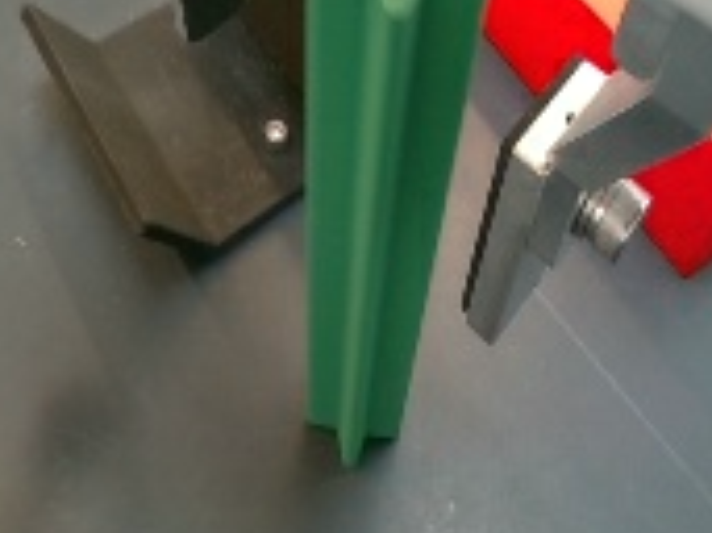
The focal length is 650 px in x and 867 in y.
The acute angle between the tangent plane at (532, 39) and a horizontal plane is 88 degrees.
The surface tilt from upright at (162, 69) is 89 degrees.
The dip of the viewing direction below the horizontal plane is 54 degrees.
